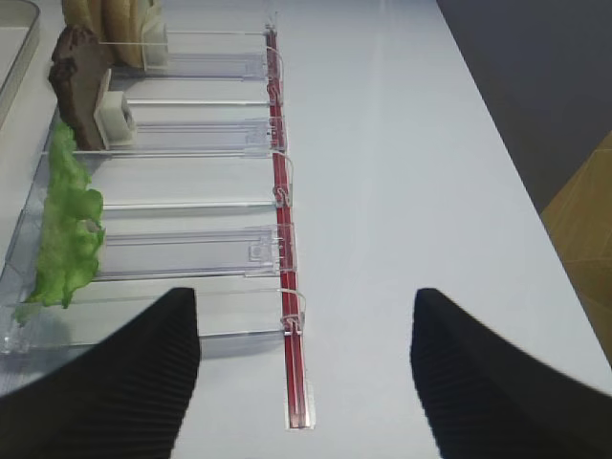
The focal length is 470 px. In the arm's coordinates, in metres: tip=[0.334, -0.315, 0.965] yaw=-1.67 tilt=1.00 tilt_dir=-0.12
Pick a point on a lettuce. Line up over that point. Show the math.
Lettuce: pixel (73, 233)
Where the gripper would land: (297, 455)
Error right in the picture ≈ -0.118 m
Error up in the picture ≈ 0.091 m
Picture right, in the arm's axes = (cos(yaw), sin(yaw)) = (cos(-1.67), sin(-1.67)) = (-0.099, -0.995)
Picture up, in the arm's axes = (-sin(yaw), cos(yaw)) = (0.995, -0.099)
Move = error right * picture right + error up * picture up = -0.118 * (-0.099, -0.995) + 0.091 * (0.995, -0.099) = (0.102, 0.108) m
Target = tip + move = (0.334, -0.315) + (0.102, 0.108) = (0.436, -0.207) m
Length of the move = sqrt(0.102^2 + 0.108^2) = 0.149 m
Already lined up (within 0.02 m)? 0.149 >= 0.02, so no
